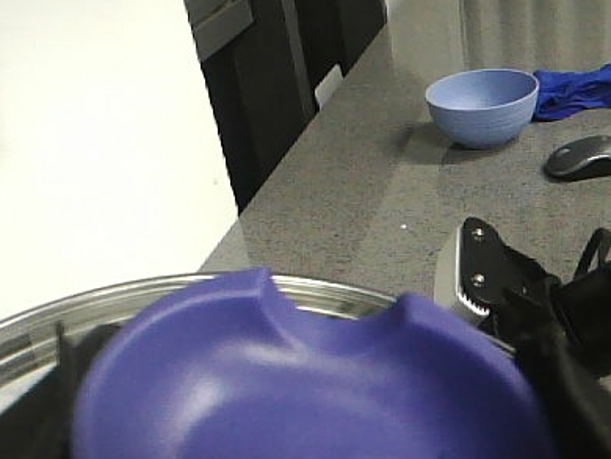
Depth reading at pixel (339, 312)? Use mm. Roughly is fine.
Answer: 248
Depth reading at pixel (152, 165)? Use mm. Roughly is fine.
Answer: 766
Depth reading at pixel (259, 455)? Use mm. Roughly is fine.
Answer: 89
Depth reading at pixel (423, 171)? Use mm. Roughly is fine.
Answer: 964
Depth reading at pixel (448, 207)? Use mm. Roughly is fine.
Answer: 873
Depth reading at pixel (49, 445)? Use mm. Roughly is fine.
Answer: 80
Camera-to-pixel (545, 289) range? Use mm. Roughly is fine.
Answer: 451
